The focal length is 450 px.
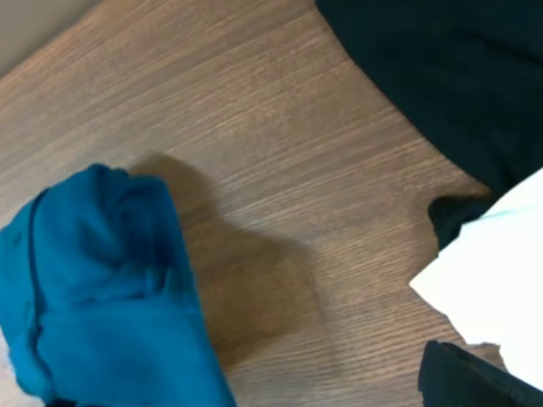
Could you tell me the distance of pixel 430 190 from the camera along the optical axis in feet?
1.010

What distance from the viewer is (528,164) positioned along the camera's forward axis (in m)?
0.278

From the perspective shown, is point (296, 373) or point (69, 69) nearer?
point (296, 373)

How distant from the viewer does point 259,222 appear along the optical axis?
343 mm

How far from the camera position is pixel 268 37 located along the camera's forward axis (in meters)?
0.349

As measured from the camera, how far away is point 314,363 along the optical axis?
1.062 feet

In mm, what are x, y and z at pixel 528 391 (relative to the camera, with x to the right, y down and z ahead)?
(40, 30, 75)

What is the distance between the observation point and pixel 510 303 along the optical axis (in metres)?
0.269

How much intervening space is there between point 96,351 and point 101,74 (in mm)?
257

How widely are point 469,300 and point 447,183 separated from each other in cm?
7.5

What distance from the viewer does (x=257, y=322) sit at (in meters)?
0.338

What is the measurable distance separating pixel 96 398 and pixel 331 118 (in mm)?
244

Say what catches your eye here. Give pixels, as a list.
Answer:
- blue garment (103, 294)

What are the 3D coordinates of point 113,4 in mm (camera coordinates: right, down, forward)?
(-148, -186, 398)

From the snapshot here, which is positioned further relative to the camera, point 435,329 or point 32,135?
point 32,135

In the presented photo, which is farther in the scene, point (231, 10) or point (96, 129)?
point (96, 129)

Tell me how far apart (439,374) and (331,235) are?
232 millimetres

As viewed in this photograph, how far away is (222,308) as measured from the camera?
34.8 cm
